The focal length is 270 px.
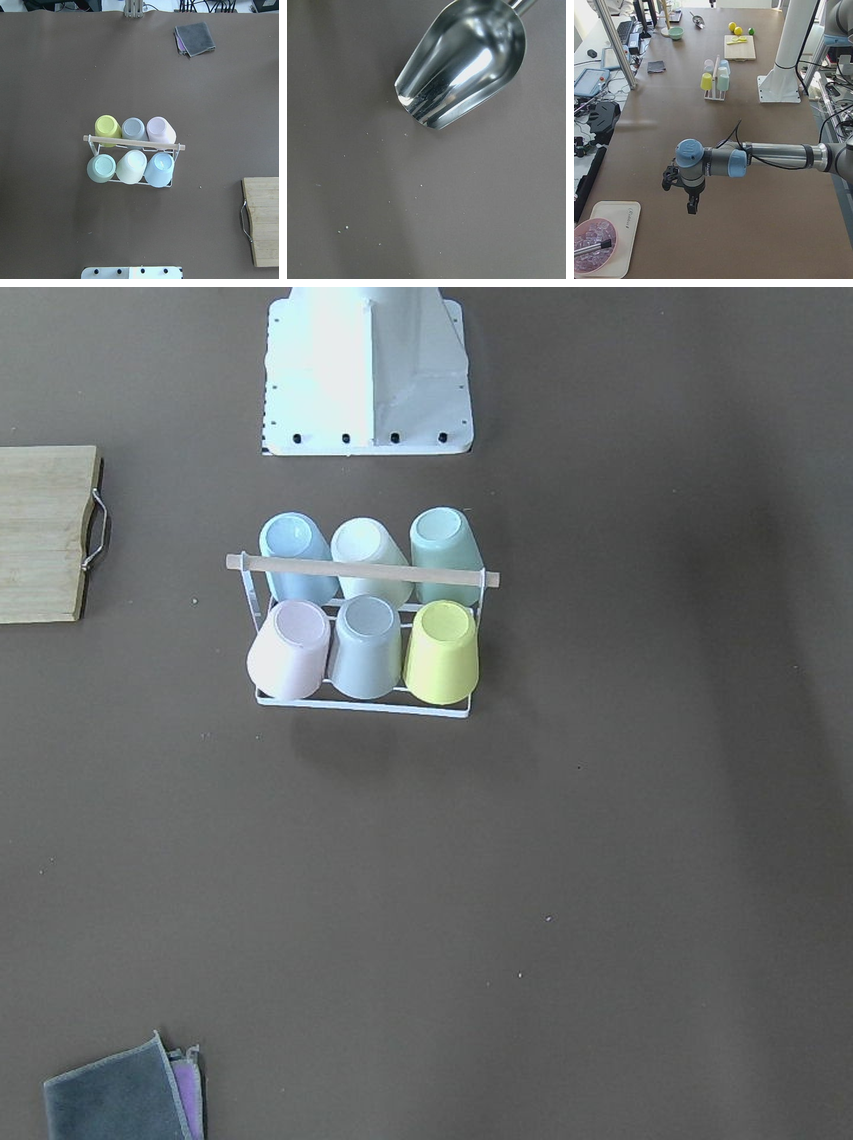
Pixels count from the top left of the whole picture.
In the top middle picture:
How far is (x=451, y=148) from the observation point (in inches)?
12.25

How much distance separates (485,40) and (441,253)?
25.0cm

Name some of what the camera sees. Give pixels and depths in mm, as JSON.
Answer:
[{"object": "metal scoop", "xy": [463, 61], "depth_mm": 277}]

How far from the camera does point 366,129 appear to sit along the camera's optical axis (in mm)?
313

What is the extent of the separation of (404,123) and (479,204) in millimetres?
131

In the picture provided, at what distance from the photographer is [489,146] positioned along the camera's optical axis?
1.014ft

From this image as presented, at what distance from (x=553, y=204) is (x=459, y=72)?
0.19 m

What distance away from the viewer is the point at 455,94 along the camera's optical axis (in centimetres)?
28.5

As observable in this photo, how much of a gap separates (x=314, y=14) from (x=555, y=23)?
0.27 meters

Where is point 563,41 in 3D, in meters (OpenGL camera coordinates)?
(0.154, 0.110, -0.292)

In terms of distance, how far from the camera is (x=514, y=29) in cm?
25.8

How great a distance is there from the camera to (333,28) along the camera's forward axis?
0.30 meters

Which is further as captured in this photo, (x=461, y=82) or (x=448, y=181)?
(x=448, y=181)

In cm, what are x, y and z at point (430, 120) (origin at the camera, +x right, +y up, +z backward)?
(0.4, 2.1, -29.8)

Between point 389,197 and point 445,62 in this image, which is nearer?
point 445,62

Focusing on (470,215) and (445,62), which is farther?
(470,215)

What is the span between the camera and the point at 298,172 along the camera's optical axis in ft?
1.06

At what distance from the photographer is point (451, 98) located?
287mm
